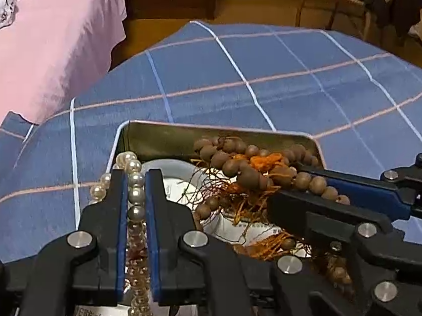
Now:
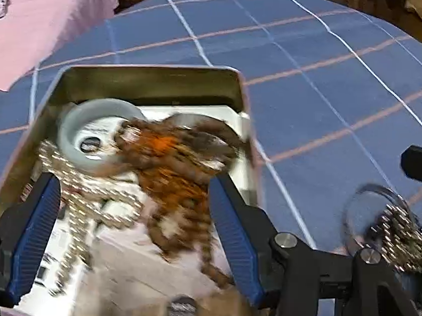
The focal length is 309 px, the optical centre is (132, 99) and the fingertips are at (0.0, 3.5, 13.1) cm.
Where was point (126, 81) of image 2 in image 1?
[189, 137]
